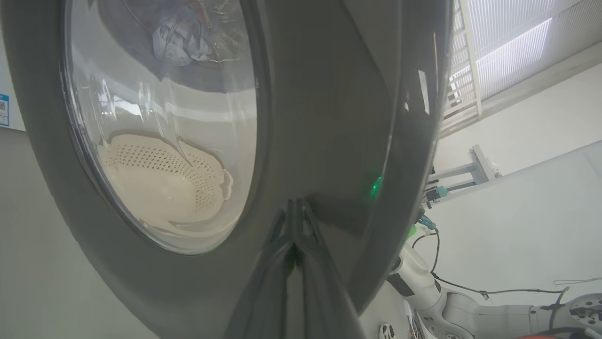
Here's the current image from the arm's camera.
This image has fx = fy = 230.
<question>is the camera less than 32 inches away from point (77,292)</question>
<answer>yes</answer>
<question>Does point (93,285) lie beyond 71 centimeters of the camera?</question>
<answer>no</answer>
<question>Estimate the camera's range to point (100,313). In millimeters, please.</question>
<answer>about 453 millimeters</answer>
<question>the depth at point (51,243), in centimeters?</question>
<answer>about 44.9 centimeters</answer>
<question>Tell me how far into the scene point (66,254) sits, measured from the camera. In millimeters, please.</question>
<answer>about 457 millimeters</answer>
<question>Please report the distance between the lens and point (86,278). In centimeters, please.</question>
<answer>about 46.5 centimeters</answer>
